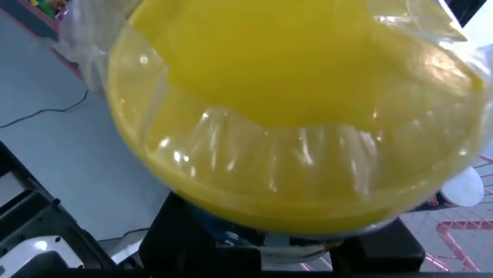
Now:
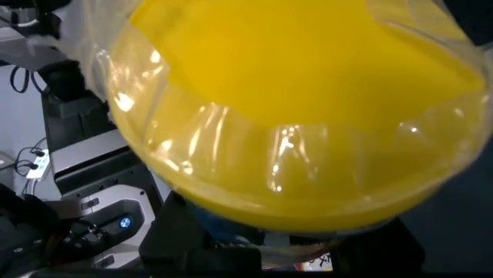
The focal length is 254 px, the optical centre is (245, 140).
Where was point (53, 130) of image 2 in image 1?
out of view
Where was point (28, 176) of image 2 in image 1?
out of view
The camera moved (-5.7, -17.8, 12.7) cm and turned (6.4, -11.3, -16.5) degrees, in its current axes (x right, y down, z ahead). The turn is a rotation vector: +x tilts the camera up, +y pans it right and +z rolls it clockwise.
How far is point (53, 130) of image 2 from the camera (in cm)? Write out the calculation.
Same point in image 1: out of view, so can't triangulate
Depth by eye ≈ 50.5 cm
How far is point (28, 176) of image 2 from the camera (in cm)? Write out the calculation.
Same point in image 1: out of view, so can't triangulate
Depth by eye ≈ 138.3 cm
